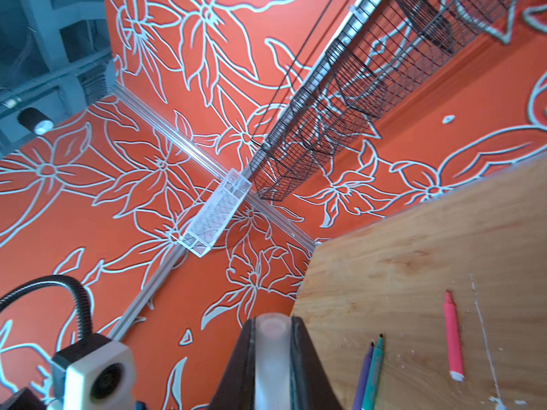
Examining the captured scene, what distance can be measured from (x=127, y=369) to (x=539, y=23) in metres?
0.609

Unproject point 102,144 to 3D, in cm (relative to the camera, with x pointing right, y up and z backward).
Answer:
(-56.0, 18.8, -75.0)

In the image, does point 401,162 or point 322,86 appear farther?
point 401,162

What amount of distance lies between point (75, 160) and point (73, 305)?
0.398 metres

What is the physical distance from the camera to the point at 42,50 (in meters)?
2.030

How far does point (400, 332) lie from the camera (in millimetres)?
426

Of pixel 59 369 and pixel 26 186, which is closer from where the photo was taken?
pixel 59 369

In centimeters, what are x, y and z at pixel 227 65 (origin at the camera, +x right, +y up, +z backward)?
(-11.5, 33.0, -57.1)

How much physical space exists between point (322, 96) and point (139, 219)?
63.5cm

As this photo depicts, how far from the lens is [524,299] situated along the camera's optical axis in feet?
1.003

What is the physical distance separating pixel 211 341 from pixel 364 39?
31.79 inches

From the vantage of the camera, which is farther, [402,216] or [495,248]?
[402,216]

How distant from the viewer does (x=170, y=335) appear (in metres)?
0.662

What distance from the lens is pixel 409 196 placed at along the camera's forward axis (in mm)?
608

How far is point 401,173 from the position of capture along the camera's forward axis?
571 millimetres

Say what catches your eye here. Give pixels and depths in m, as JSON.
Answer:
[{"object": "cap", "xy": [272, 355], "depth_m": 0.075}]

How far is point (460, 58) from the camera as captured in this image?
1.235 feet

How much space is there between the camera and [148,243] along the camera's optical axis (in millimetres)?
715
